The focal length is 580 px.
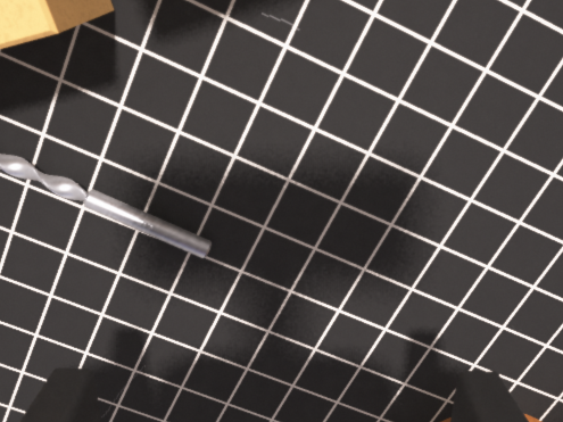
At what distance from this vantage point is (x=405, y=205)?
0.477 feet

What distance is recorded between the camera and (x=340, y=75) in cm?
13.1

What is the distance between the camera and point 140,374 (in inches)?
6.67

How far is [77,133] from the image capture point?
138 mm

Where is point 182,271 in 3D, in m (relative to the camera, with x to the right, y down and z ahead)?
(-0.026, 0.016, 0.154)

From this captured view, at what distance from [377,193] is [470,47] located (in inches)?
1.61

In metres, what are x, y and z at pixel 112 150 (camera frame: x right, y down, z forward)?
(-0.041, -0.015, 0.140)

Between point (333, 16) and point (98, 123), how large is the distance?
0.061 metres

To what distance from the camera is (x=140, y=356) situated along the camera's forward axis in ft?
0.546

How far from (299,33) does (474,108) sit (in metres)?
0.045

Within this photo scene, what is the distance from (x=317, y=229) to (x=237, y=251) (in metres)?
0.022

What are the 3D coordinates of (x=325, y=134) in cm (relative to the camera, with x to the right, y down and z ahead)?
(1.1, -1.8, 13.8)

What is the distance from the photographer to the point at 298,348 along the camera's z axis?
16.5 cm

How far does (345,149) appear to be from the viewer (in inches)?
5.48

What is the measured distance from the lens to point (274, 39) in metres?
0.128

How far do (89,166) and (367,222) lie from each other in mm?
71

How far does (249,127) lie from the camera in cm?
13.7
